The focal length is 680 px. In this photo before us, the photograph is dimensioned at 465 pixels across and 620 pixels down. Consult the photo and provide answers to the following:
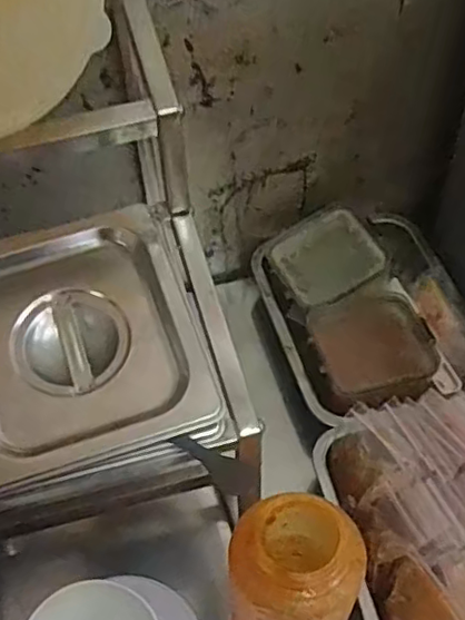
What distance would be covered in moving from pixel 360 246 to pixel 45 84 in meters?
0.428

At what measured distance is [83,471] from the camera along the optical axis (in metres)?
0.397

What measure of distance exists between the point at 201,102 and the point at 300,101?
0.098 metres

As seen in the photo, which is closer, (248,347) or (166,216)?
(166,216)

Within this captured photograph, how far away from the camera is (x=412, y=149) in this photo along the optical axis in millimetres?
744

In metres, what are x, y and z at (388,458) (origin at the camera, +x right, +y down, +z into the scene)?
(0.136, 0.130, 0.584)

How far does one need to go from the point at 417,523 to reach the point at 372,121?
397 mm

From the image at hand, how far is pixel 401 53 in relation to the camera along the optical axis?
672 mm

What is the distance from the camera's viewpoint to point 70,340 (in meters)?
0.442

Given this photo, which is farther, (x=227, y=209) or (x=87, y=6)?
(x=227, y=209)

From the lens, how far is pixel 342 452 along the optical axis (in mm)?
605

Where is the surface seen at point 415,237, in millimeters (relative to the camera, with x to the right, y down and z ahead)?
(198, -73, 770)

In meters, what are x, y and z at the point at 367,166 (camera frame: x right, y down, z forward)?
(0.140, -0.144, 0.751)

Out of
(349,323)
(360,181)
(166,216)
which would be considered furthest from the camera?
(360,181)

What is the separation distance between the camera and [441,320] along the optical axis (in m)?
0.697

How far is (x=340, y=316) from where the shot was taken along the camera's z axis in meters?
0.686

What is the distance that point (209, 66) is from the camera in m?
0.628

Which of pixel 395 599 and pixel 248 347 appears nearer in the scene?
pixel 395 599

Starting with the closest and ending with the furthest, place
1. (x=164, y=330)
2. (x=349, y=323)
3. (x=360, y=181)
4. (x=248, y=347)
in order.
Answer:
1. (x=164, y=330)
2. (x=349, y=323)
3. (x=360, y=181)
4. (x=248, y=347)

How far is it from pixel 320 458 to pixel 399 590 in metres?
0.139

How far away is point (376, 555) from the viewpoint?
0.535 m

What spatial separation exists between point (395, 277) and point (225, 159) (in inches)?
8.96

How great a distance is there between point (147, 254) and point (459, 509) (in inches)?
12.63
